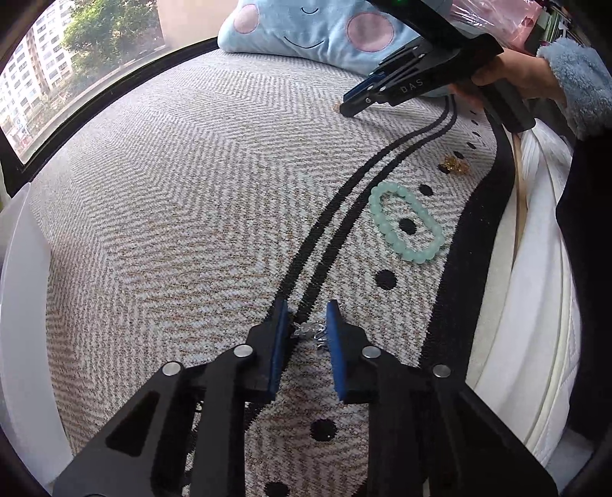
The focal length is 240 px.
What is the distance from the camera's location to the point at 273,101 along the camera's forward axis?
237 mm

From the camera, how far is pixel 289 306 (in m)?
0.129

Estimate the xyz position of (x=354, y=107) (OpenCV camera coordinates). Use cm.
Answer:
(5.0, -14.6, 20.8)

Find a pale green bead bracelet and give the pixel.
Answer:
(405, 226)

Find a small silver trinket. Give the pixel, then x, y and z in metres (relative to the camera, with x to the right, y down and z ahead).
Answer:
(311,330), at (0.003, 0.044, 0.123)

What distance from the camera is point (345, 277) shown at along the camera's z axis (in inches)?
5.45

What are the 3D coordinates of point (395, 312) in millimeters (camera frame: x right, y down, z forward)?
(53, 37, 129)

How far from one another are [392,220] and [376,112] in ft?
0.529

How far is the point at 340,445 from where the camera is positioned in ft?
0.301

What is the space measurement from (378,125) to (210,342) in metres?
0.249

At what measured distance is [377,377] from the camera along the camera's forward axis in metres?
0.065

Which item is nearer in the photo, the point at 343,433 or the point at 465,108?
the point at 343,433

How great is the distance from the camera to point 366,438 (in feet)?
0.306

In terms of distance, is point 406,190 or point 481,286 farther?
point 406,190

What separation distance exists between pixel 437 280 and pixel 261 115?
22.9 cm

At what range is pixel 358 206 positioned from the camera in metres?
0.164

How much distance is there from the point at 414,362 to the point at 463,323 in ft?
0.147

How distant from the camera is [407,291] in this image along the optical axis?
0.442 feet

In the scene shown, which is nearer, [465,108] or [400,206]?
[400,206]
